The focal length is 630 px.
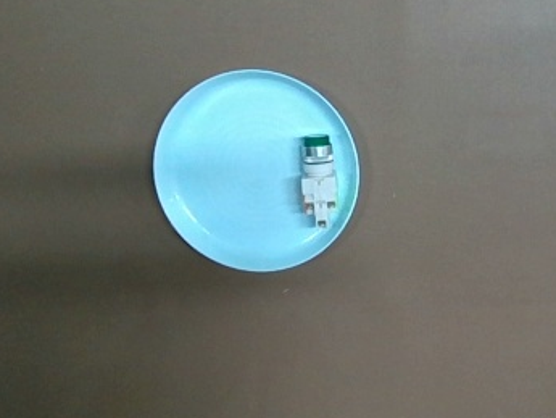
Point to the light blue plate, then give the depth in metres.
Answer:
(218,171), 0.587 metres

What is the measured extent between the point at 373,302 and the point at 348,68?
0.22 meters

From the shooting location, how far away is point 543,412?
23.74 inches

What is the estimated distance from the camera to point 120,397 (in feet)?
2.19

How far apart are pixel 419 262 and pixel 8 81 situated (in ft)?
1.34

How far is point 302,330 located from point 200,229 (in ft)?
0.46

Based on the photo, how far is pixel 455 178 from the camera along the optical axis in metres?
0.56

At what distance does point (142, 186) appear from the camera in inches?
23.87

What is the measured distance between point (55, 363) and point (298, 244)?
281mm

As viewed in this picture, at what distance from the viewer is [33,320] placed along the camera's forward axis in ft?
2.16

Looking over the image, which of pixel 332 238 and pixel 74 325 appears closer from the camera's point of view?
pixel 332 238

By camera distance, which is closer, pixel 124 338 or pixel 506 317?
pixel 506 317

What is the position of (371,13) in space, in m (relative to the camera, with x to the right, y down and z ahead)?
(0.081, -0.169, 0.534)

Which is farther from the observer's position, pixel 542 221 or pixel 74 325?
pixel 74 325

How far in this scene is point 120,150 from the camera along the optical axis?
60.1cm

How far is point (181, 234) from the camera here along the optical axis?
596 millimetres

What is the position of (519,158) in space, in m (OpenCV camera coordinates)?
(0.220, -0.046, 0.545)

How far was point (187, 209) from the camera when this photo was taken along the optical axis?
1.967 ft
